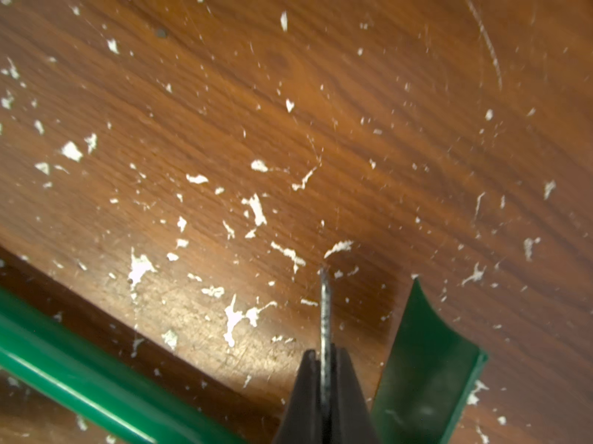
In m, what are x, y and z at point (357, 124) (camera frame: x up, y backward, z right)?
(0.052, -0.141, 0.036)

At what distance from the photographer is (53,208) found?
0.468 ft

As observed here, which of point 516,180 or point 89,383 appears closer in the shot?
point 89,383

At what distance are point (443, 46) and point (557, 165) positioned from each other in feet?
0.317

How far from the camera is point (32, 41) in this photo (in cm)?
14.6

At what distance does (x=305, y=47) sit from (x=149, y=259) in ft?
0.460

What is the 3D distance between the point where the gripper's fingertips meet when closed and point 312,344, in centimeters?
4.6

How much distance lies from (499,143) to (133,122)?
0.208m

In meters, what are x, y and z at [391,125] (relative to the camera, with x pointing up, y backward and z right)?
(0.052, -0.140, 0.056)

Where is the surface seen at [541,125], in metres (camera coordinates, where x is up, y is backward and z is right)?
(0.054, -0.138, 0.148)

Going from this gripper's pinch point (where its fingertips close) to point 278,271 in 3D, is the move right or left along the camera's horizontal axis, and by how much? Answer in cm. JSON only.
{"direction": "left", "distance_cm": 2.2}

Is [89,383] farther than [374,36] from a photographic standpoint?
No

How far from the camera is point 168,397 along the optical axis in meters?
0.121

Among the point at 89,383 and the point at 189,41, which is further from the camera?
the point at 189,41

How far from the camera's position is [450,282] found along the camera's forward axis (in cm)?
13.7

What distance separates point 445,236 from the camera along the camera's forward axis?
5.42 inches

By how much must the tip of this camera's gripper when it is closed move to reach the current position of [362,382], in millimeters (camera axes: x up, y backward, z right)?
(-32, -43, 24)

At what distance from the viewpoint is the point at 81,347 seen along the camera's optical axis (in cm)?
12.5

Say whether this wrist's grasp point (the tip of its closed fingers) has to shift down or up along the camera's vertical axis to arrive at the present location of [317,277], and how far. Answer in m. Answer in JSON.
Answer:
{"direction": "up", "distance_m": 0.023}

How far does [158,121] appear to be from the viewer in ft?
0.469

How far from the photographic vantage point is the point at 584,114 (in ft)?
0.451

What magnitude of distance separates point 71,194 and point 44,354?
7.2 centimetres

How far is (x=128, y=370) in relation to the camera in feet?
0.410

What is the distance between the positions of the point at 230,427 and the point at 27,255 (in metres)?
0.136

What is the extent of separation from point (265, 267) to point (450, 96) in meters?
0.142
